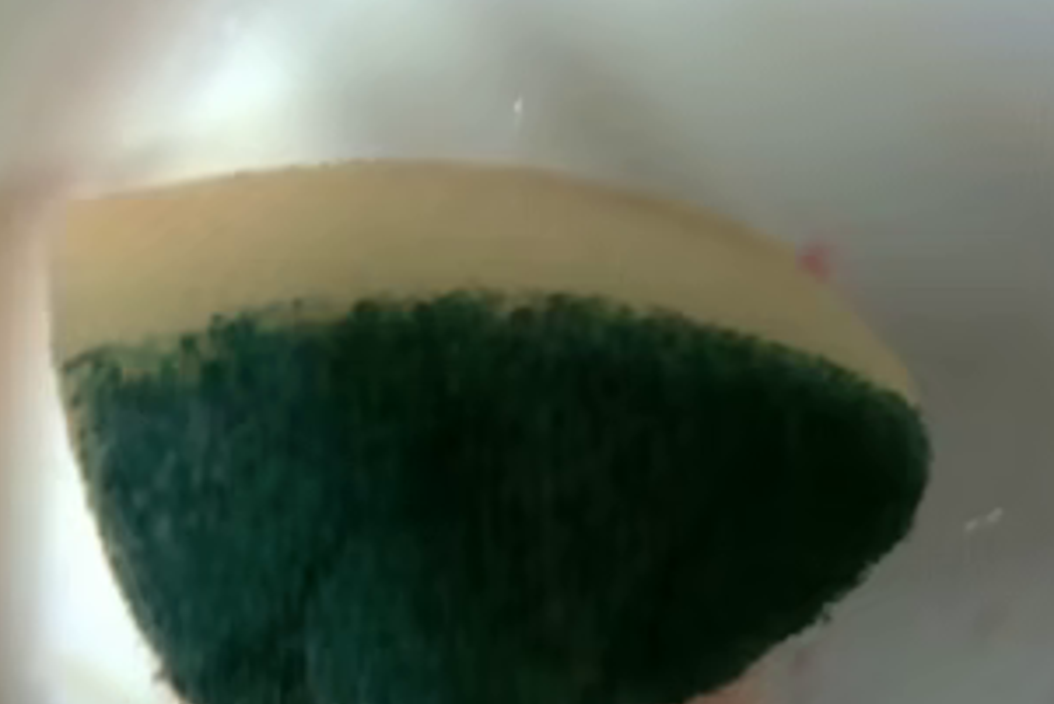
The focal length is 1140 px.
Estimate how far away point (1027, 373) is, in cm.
10.5
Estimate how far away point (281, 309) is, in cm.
7.3
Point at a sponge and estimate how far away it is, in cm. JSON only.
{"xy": [502, 436], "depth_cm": 7.5}
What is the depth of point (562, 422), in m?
0.076
